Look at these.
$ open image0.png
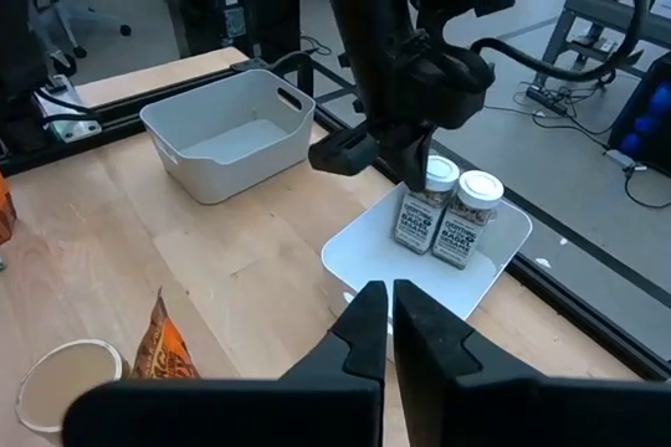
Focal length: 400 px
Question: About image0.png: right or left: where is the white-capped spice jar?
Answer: Right.

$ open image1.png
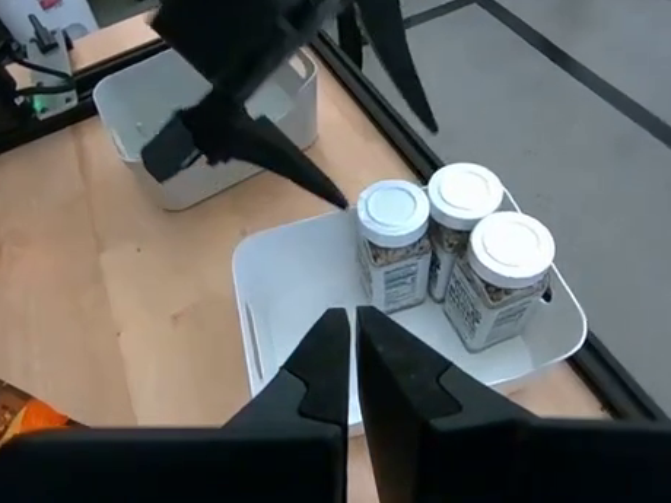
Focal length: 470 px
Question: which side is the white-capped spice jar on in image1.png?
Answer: Right.

